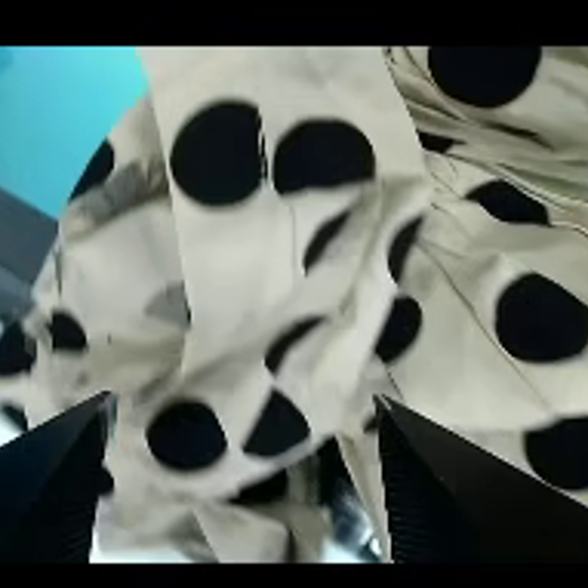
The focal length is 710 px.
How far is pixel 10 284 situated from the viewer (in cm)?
33.8

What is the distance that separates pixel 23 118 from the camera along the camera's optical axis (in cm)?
30.7

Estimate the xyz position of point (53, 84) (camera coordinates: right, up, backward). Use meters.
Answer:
(-0.102, 0.089, -0.299)

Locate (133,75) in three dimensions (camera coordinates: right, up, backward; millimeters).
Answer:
(-64, 87, -283)

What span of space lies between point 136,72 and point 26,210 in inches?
3.39

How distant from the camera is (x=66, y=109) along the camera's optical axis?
0.979 feet

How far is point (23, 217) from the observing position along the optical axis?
321mm

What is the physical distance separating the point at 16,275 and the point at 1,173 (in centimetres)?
4.9

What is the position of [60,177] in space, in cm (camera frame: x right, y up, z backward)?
(-10.2, 5.1, -30.5)

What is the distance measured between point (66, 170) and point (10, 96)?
42 millimetres

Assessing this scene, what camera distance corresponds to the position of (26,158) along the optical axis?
1.020 ft

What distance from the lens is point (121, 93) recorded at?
0.29 metres

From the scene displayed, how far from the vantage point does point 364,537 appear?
27.0 centimetres

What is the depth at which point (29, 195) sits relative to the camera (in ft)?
1.03

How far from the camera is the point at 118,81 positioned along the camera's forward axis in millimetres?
286
